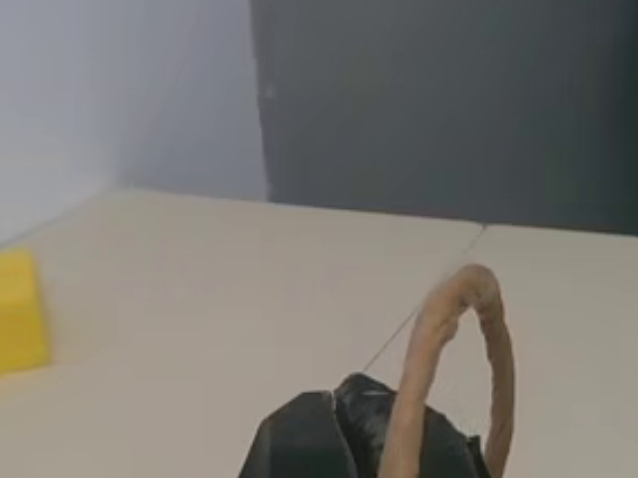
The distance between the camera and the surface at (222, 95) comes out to 39 inches.
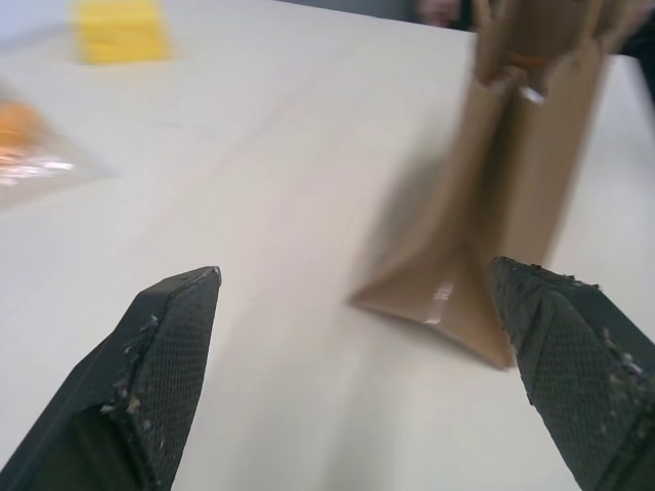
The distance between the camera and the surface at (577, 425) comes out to 3 inches.
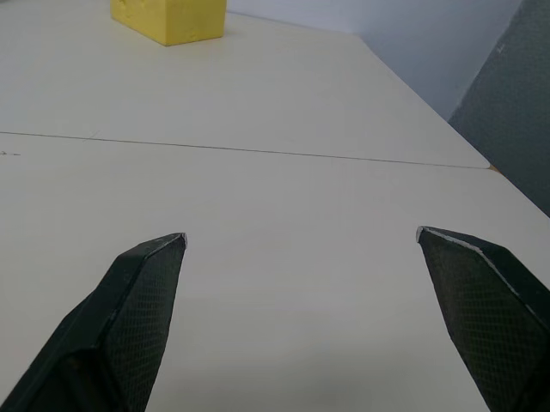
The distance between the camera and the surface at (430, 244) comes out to 4 inches.
